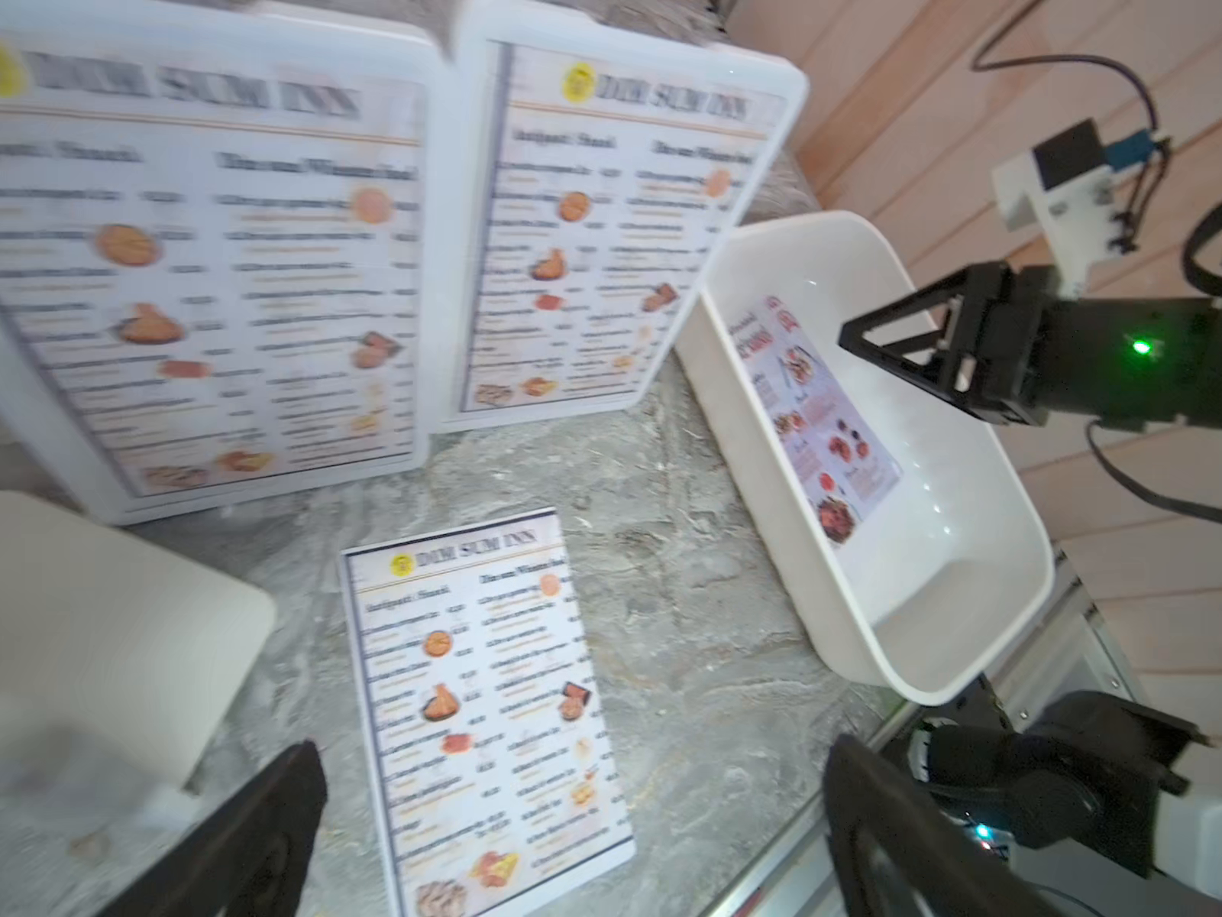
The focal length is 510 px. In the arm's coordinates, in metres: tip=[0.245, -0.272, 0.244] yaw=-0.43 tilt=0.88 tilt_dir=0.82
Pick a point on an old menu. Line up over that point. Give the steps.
Old menu: pixel (499, 800)
Going straight down, the gripper lands at: (428, 700)
Gap right in the image ≈ 0.044 m
Gap up in the image ≈ -0.051 m
Image right, in the arm's axes = (cos(yaw), sin(yaw)) = (cos(-0.43), sin(-0.43)) = (0.909, -0.417)
Image up, in the arm's axes = (-sin(yaw), cos(yaw)) = (0.417, 0.909)
Move = gap right * image right + gap up * image up = 0.044 * (0.909, -0.417) + (-0.051) * (0.417, 0.909) = (0.019, -0.065) m
New position = tip + move = (0.245, -0.272) + (0.019, -0.065) = (0.264, -0.337) m
Length of the move = sqrt(0.019^2 + (-0.065)^2) = 0.068 m
Already lined up (within 0.02 m)? 0.068 >= 0.02, so no
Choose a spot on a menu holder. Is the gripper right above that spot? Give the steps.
Menu holder: pixel (148, 221)
Going straight down, the gripper lands at: (428, 700)
Gap right in the image ≈ -0.118 m
Gap up in the image ≈ 0.142 m
Image right, in the arm's axes = (cos(yaw), sin(yaw)) = (cos(-0.43), sin(-0.43)) = (0.909, -0.417)
Image up, in the arm's axes = (-sin(yaw), cos(yaw)) = (0.417, 0.909)
Move = gap right * image right + gap up * image up = -0.118 * (0.909, -0.417) + 0.142 * (0.417, 0.909) = (-0.048, 0.178) m
New position = tip + move = (0.245, -0.272) + (-0.048, 0.178) = (0.197, -0.094) m
Length of the move = sqrt((-0.048)^2 + 0.178^2) = 0.184 m
Lined up (within 0.02 m)? 0.184 >= 0.02, so no
